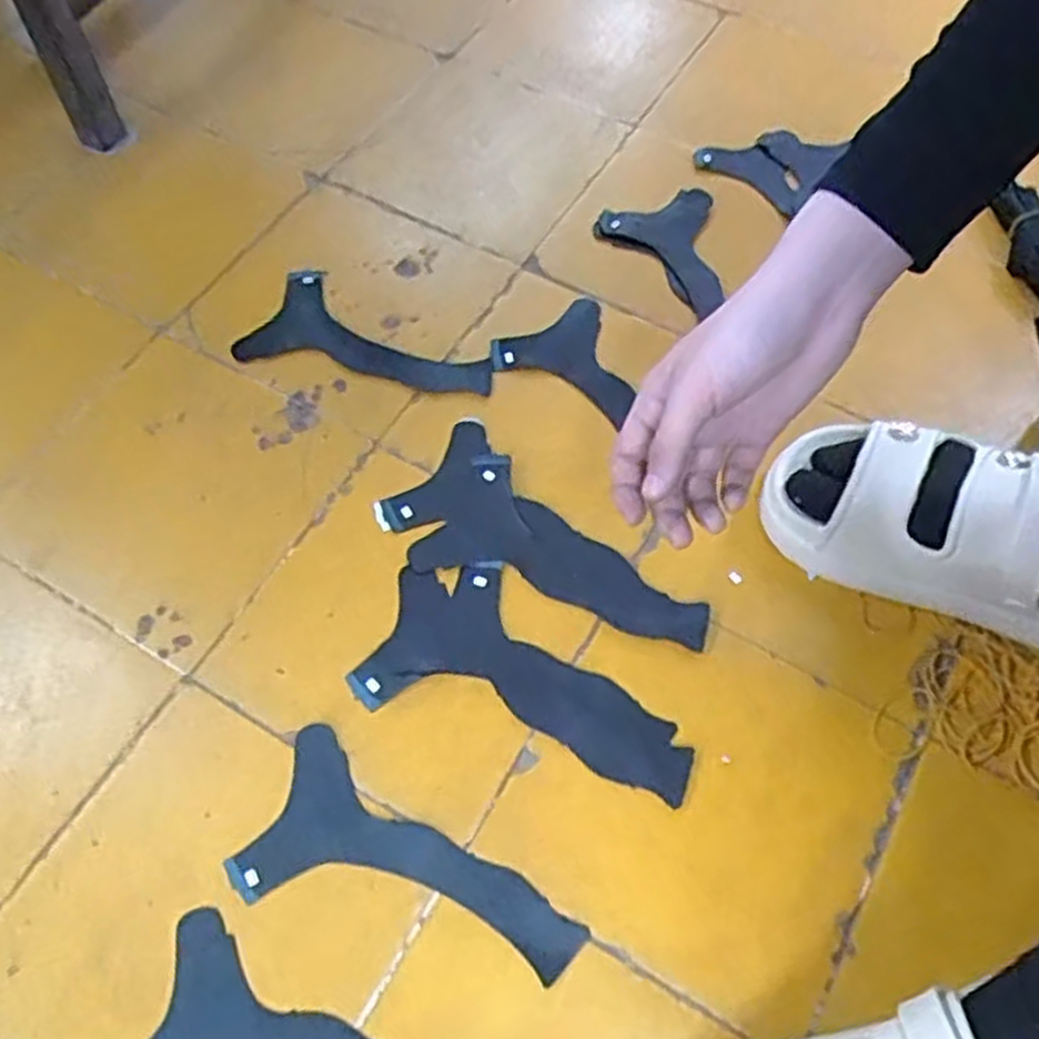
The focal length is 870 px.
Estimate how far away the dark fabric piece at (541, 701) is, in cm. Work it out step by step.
Opposite edges: (348, 674), (689, 784)
Physical size ≈ 22.2 cm
Size in pixels = √((689 - 348)² + (784 - 674)²) = 358 px
Distance = focal length · physical size / size in pixels = 870 · 22.2 / 358 = 53.9 cm
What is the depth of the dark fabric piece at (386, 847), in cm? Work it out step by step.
Opposite edges: (296, 735), (578, 953)
Physical size ≈ 19.7 cm
Size in pixels = √((578 - 296)² + (953 - 735)²) = 356 px
Distance = focal length · physical size / size in pixels = 870 · 19.7 / 356 = 48.1 cm
